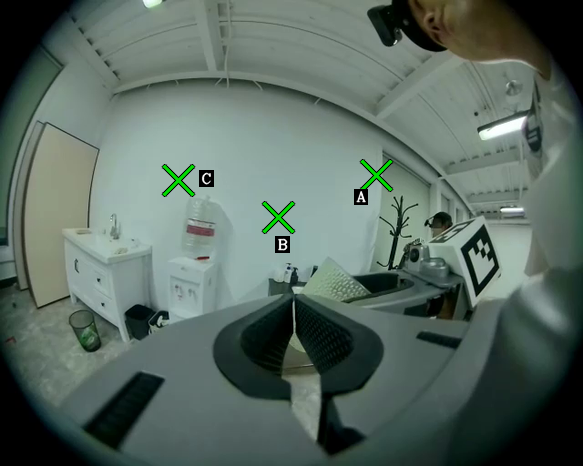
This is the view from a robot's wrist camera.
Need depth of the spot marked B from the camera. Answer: 116 centimetres
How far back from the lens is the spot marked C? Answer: 96 centimetres
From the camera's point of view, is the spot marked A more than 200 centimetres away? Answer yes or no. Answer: no
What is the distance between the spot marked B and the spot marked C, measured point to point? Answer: 96 centimetres
